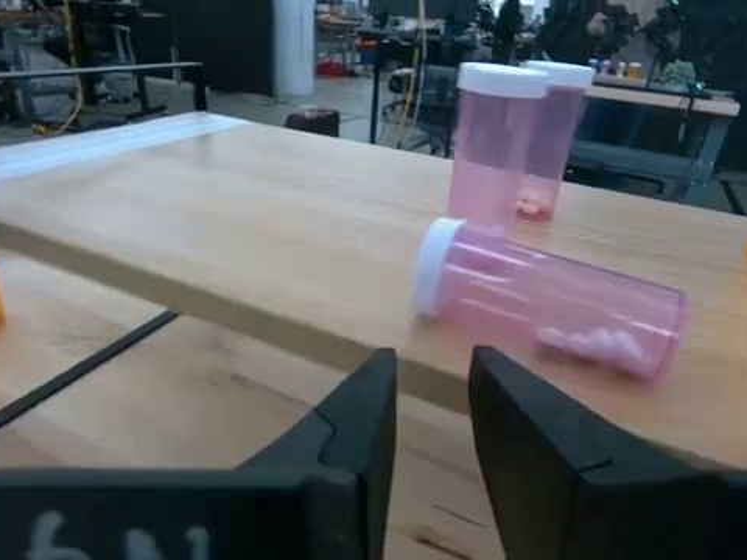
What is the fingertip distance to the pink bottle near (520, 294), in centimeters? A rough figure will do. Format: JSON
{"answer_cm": 4}
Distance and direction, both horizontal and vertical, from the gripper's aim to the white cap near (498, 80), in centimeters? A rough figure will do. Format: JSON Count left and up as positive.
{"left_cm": -2, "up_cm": 6}
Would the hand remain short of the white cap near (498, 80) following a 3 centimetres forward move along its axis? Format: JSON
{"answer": true}
